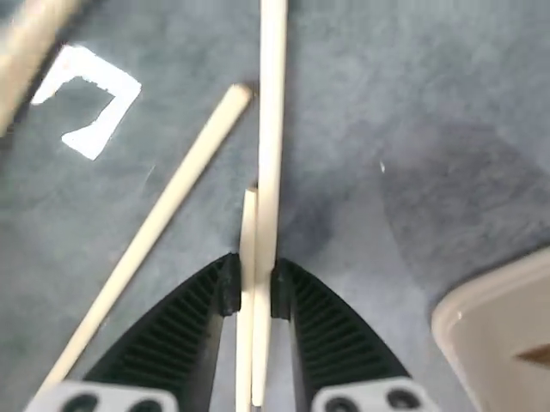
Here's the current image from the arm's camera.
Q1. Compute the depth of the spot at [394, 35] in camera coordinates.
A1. 0.095 metres

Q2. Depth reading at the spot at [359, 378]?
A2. 0.081 metres

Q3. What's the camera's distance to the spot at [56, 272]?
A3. 0.128 metres

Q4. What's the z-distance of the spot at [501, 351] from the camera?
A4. 0.108 metres

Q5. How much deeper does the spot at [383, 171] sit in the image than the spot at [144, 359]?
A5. 0.026 metres

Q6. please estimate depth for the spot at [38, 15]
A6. 0.092 metres

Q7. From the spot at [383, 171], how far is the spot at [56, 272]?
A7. 0.110 metres

